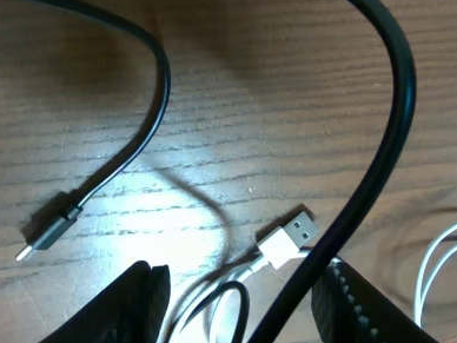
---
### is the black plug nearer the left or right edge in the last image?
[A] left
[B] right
A

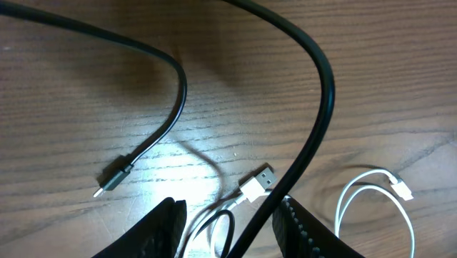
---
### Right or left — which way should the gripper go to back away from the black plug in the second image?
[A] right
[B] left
A

